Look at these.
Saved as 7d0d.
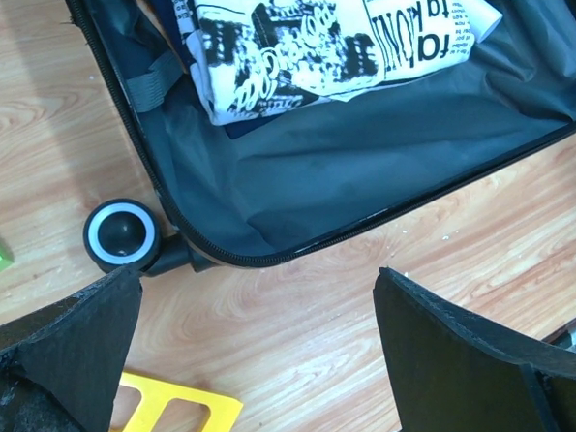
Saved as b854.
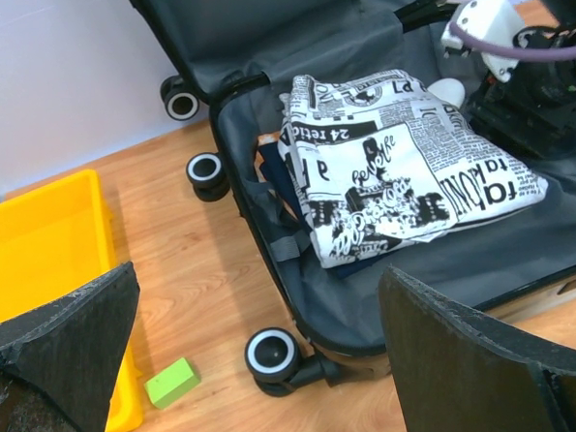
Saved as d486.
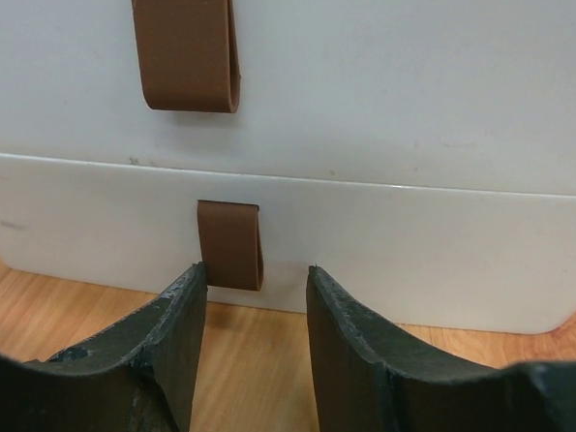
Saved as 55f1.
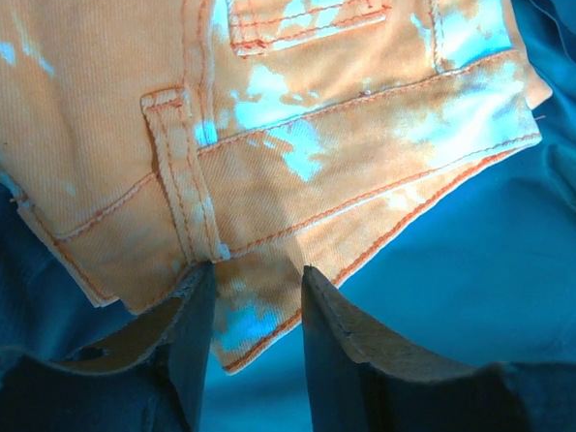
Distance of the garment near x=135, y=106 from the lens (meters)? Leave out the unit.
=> 0.112
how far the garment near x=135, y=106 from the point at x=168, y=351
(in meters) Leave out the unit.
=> 0.070
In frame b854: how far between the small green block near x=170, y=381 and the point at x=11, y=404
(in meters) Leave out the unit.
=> 0.385
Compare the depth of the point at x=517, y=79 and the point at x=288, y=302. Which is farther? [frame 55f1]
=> point at x=517, y=79
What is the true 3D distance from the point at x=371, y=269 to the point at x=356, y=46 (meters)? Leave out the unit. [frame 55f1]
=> 0.117
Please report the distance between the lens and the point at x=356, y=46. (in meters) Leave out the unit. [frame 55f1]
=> 0.157
